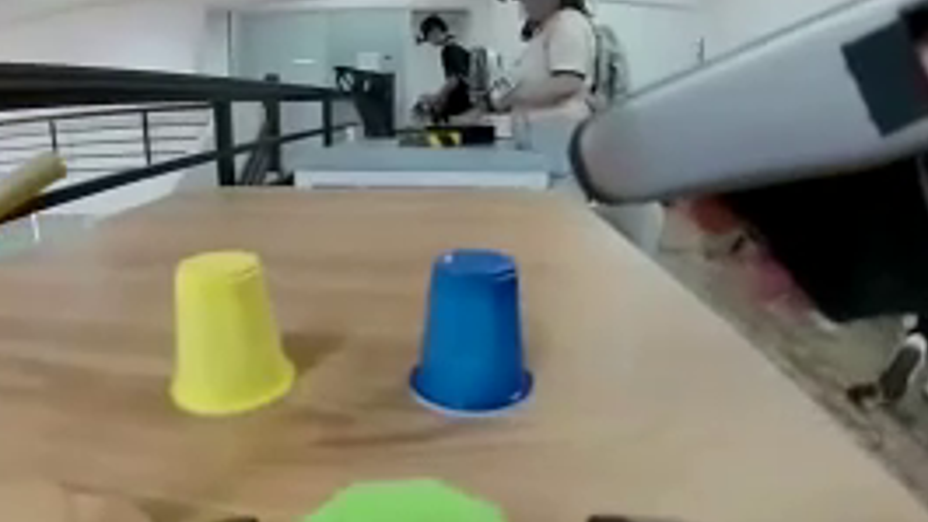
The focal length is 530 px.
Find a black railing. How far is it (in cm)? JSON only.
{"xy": [127, 124], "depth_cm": 585.6}
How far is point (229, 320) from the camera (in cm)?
27.3
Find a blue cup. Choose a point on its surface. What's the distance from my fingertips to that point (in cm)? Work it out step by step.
Where the fingertips would meet: pixel (450, 503), depth ≈ 11.0 cm
Blue cup: pixel (467, 373), depth ≈ 27.9 cm
Forward = object depth - fingertip depth = 27.9 - 11.0 = 16.9 cm
Right of the fingertips ≈ 2.1 cm
Down from the fingertips ≈ 0.7 cm
Straight-line distance = sqrt(forward^2 + right^2 + down^2) = sqrt(16.9^2 + 2.1^2 + 0.7^2) = 17.0 cm
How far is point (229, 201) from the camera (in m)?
0.927
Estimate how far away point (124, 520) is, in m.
0.189
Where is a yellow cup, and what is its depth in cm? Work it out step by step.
Location: (236, 366)
Edge pixels: (176, 334), (278, 334)
Size in the image = 278 - 176 = 102 px
True size ≈ 5.6 cm
Depth = focal length * true size / size in the image = 530 * 5.6 / 102 = 29.1 cm
